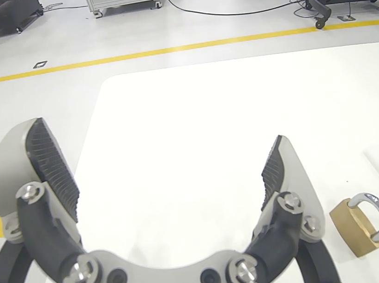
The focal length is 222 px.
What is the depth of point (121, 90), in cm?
42.1
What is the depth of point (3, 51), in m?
2.689
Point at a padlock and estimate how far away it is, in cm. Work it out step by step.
Pixel: (356, 228)
Edges: (352, 198), (378, 248)
Span in pixels = √((378 − 352)² + (248 − 198)²) = 56 px
Real span ≈ 4.5 cm
Distance = focal length × real span / span in pixels = 222 × 4.5 / 56 = 17.8 cm
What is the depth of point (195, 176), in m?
0.278
